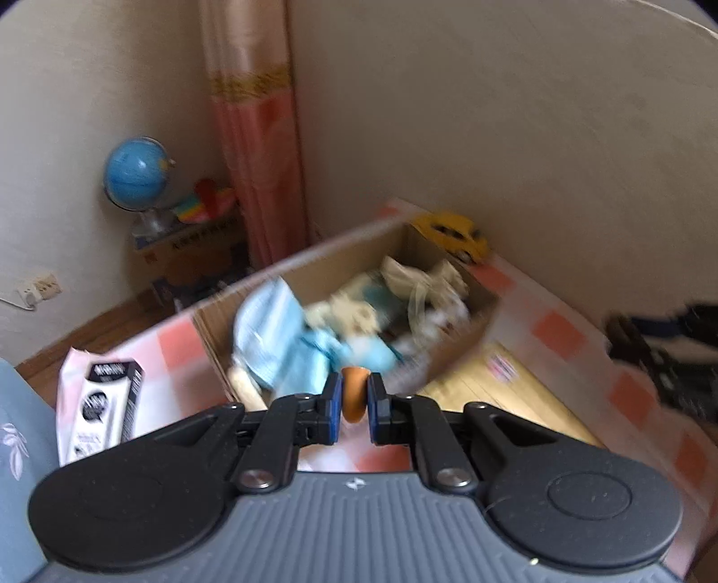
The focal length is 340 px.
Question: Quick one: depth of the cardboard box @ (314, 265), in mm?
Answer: 304 millimeters

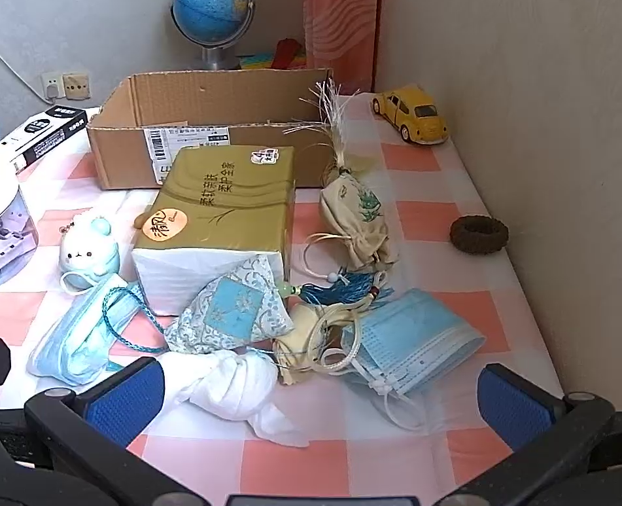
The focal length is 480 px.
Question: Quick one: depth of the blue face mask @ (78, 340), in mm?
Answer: 265 millimeters

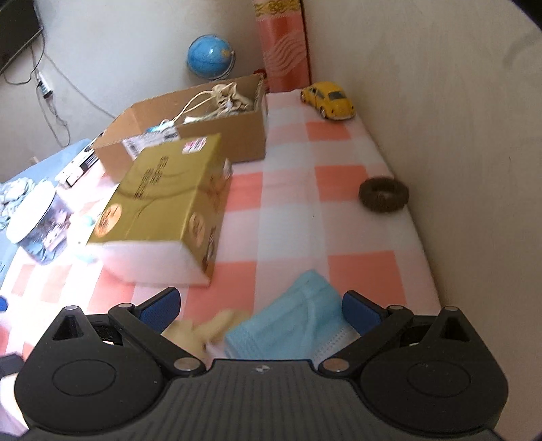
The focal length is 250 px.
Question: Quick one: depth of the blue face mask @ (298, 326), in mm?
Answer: 116 millimeters

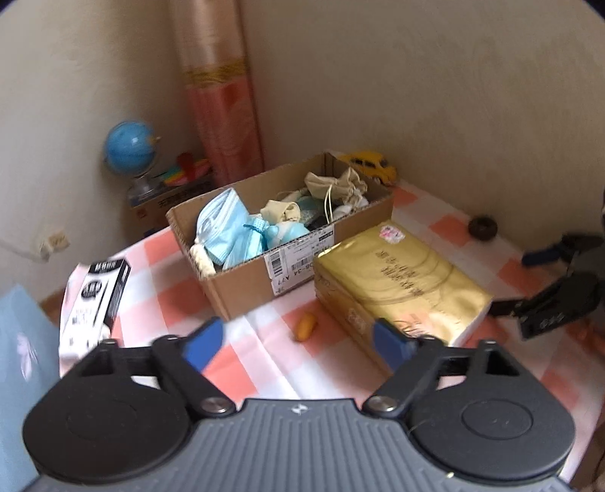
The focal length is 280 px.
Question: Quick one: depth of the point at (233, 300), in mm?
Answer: 249 millimeters

